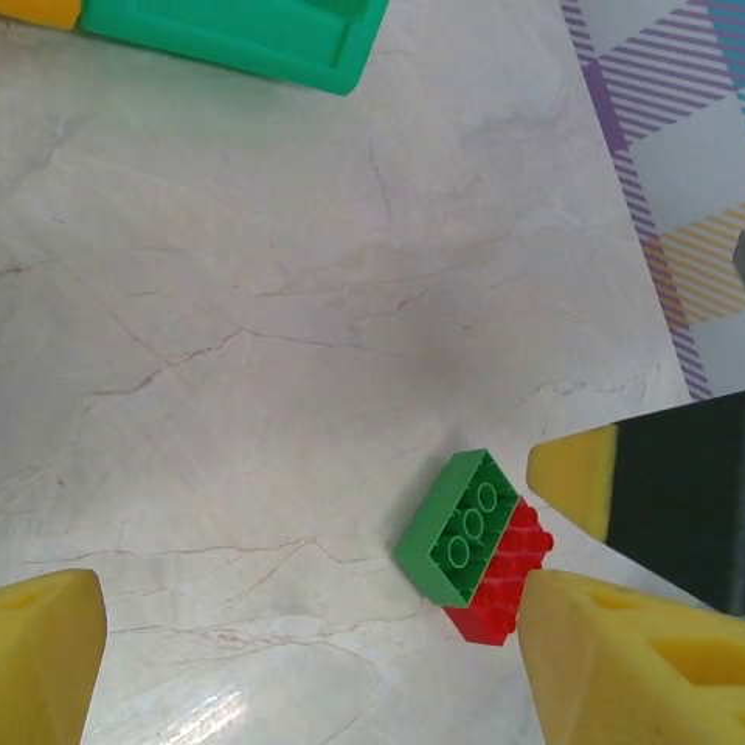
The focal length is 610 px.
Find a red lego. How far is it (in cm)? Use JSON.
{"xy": [488, 621], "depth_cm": 25.8}
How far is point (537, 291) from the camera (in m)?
0.38
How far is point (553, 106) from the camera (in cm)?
45.2
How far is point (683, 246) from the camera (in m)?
0.55
